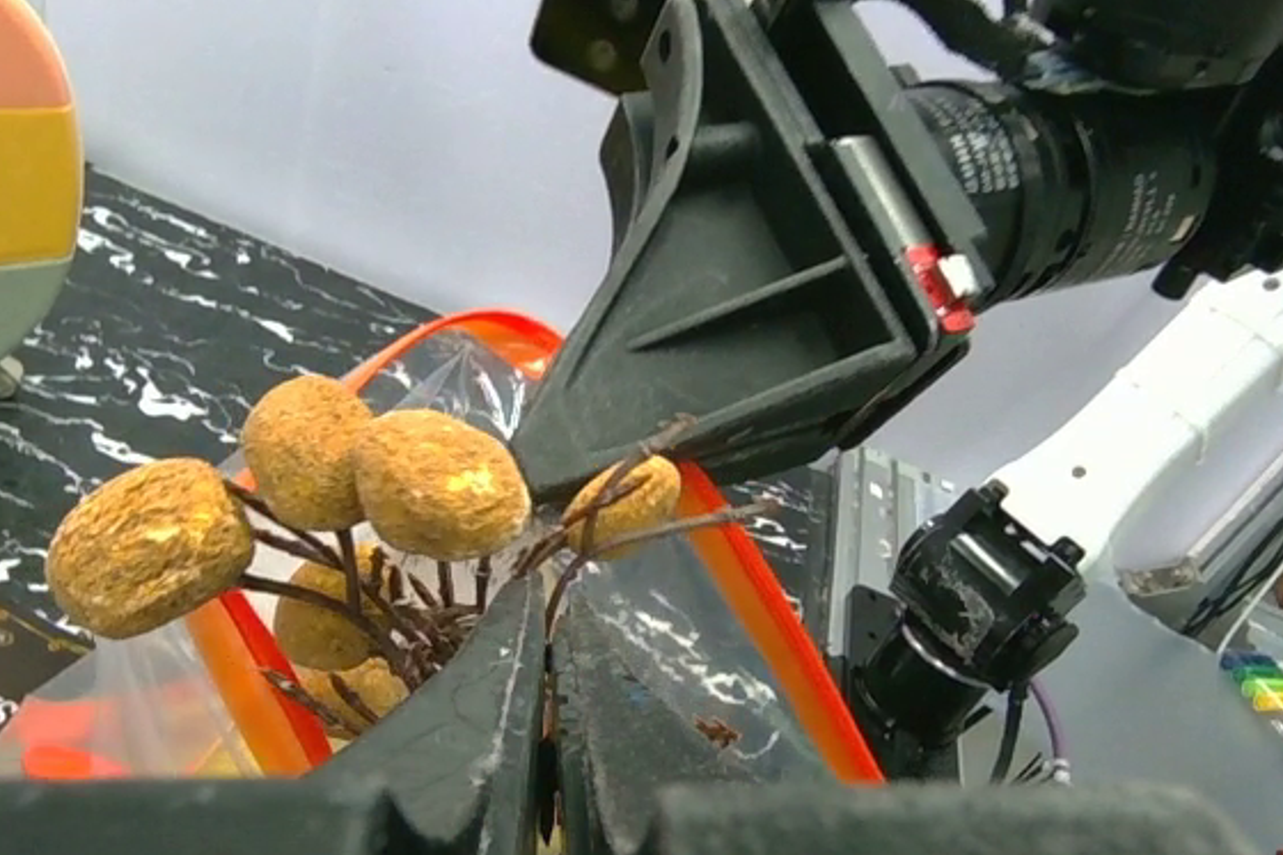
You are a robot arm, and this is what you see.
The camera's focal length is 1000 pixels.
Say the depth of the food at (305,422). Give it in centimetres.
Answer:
14.2 centimetres.
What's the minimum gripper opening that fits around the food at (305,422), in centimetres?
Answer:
1.6 centimetres.
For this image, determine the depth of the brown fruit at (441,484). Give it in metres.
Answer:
0.130 metres.
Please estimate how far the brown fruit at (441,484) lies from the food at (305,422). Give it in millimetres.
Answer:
26 millimetres.
